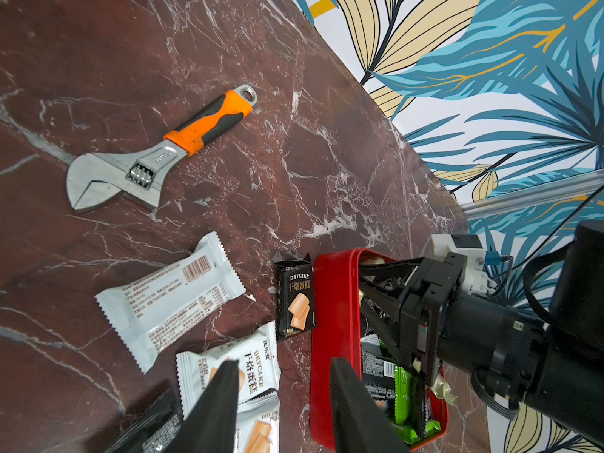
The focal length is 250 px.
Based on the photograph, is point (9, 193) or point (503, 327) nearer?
point (9, 193)

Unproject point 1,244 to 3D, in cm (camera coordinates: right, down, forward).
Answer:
(-17.3, 1.0, 13.3)

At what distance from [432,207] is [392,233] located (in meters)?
0.216

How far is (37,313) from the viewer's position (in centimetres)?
13.8

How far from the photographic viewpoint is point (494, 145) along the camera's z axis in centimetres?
61.1

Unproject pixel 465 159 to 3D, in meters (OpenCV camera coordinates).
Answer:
(0.398, -0.155, 0.655)

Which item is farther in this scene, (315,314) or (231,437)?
(315,314)

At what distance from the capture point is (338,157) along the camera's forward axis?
38.4cm

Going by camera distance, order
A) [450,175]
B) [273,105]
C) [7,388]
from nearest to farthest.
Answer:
[7,388] < [273,105] < [450,175]

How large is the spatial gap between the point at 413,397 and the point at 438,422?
5.9cm

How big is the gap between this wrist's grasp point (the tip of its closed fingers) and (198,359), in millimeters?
121

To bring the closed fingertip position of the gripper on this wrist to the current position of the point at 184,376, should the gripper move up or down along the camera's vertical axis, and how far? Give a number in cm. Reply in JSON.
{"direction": "down", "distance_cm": 5.3}

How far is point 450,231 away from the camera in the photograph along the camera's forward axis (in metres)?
0.657

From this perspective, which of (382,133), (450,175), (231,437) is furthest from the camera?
(450,175)

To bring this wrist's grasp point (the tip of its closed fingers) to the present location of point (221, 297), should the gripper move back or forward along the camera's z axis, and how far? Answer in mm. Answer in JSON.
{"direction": "forward", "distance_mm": 106}

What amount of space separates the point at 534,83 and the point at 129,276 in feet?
2.226

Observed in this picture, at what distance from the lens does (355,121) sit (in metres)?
0.439

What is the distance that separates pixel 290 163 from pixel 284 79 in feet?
0.367

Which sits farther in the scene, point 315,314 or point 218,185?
point 315,314

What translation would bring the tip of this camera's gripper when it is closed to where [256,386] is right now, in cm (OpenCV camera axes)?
(-3.1, 7.5, 11.4)

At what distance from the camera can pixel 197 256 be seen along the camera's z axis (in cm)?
19.2

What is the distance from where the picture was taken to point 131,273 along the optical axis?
175 millimetres

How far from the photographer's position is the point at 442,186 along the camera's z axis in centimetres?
69.2

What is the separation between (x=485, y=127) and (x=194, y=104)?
602 mm

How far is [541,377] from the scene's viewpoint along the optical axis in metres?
0.175

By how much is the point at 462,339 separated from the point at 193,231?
8.93 inches

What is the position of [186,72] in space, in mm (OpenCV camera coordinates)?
(-112, -139, 236)
